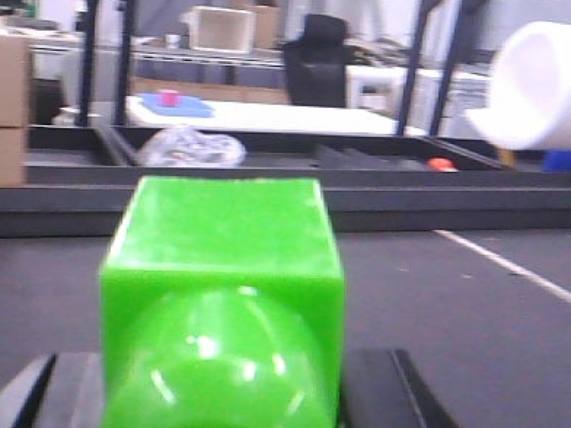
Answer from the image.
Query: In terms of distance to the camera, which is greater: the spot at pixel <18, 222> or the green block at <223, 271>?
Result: the spot at pixel <18, 222>
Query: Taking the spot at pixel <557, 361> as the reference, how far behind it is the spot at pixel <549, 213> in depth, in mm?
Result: 536 millimetres
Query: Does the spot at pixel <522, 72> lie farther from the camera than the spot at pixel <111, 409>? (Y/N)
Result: Y
